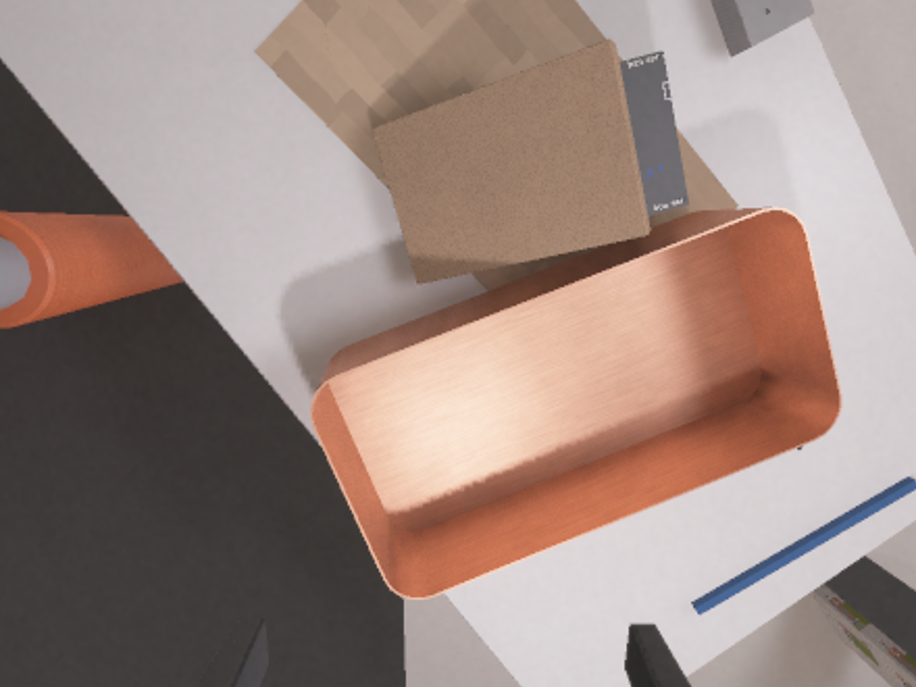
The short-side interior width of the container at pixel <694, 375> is 0.19 m.
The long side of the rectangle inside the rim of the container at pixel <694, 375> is 0.39 m.
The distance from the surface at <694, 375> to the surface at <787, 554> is 0.23 m.
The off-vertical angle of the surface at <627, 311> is 90 deg.
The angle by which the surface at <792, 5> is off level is 0 deg.
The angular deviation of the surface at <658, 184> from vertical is 90 deg.
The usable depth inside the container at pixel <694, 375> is 0.10 m.
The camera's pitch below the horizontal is 76 deg.
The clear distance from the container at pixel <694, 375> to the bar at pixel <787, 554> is 0.18 m.
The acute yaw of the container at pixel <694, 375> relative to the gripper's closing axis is 22 deg.
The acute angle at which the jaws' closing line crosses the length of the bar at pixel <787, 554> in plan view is 31 deg.
